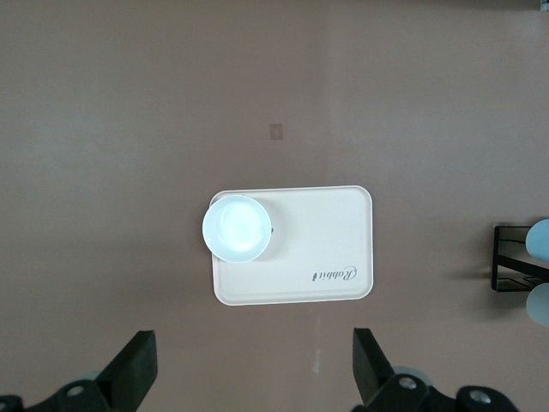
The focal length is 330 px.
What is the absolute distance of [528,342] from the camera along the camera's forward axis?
0.67 meters

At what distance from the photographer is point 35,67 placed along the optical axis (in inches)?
23.36

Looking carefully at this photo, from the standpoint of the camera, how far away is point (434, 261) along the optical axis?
0.65 metres

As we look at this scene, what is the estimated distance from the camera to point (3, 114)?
0.60 metres

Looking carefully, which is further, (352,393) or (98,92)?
(352,393)

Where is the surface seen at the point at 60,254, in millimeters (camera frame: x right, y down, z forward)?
(-408, 84, 621)

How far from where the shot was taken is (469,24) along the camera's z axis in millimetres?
615

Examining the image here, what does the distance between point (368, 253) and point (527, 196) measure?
0.34 metres

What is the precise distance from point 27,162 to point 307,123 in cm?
52.2

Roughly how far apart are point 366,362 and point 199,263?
54.1 centimetres

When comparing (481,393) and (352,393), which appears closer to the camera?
(481,393)

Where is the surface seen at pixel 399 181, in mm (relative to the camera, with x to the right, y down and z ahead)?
(233, -54, 634)

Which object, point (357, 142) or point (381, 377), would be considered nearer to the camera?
point (381, 377)

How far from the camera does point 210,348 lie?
645 millimetres

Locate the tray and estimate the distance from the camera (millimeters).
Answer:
[343,257], 639 millimeters

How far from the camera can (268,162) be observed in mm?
622

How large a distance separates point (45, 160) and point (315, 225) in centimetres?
51.5

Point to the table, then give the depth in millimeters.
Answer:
[254,370], 652 millimeters

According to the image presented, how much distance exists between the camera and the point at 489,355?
66.8cm
